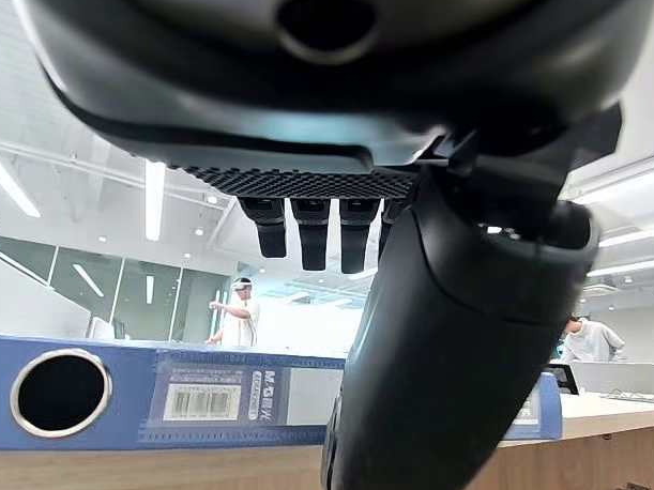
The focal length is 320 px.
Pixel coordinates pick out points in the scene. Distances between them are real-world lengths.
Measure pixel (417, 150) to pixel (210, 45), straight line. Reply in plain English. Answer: Close to 39mm.
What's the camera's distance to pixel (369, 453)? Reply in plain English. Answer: About 79mm.
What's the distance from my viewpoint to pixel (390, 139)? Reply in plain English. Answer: Maybe 63mm.
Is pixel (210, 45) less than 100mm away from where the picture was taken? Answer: yes
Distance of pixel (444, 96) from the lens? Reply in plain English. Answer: Roughly 52mm.
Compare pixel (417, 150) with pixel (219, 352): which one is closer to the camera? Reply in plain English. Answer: That's pixel (417, 150).
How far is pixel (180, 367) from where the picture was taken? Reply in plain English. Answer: The depth is 141mm.
